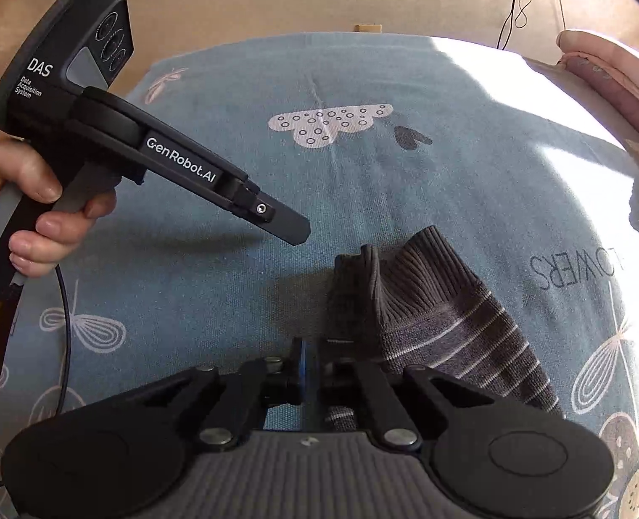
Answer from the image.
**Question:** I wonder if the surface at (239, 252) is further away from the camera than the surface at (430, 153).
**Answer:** No.

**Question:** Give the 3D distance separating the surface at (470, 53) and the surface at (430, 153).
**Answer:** 14.3 inches.

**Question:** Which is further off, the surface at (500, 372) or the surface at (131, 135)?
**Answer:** The surface at (500, 372).

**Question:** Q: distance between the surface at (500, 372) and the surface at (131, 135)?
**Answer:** 8.5 inches.

